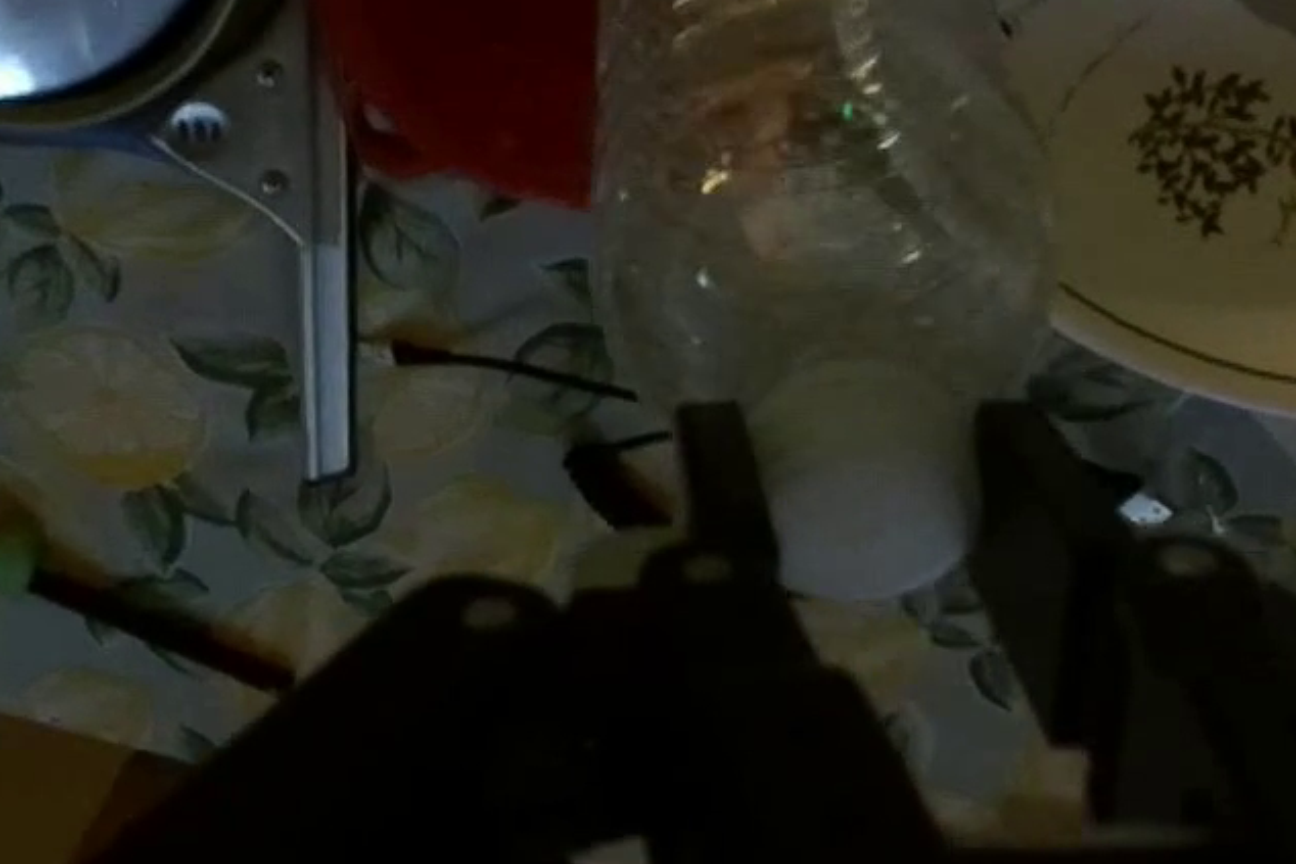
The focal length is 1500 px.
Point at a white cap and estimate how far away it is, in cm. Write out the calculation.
Position in the image: (859, 427)
Opposite edges: (856, 363), (872, 599)
Span in pixels = √((872 - 856)² + (599 - 363)²) = 237 px
Actual span ≈ 2.6 cm
Depth = focal length · actual span / span in pixels = 1500 · 2.6 / 237 = 16.5 cm
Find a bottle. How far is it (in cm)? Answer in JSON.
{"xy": [822, 280], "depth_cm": 17.3}
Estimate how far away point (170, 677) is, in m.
0.646
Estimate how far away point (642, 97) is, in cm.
20.2
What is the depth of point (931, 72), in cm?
19.0
